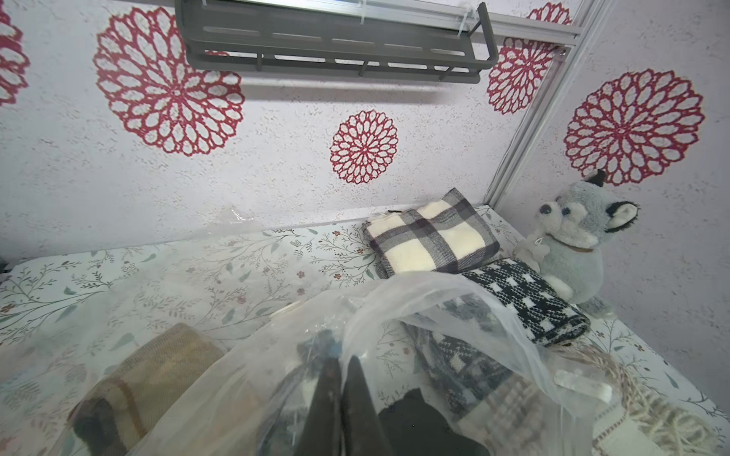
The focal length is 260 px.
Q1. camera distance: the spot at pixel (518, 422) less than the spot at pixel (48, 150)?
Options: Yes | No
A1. Yes

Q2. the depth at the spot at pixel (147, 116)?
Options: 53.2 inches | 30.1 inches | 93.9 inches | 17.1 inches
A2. 17.1 inches

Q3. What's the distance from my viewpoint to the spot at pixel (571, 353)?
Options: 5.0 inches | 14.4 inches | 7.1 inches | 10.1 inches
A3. 14.4 inches

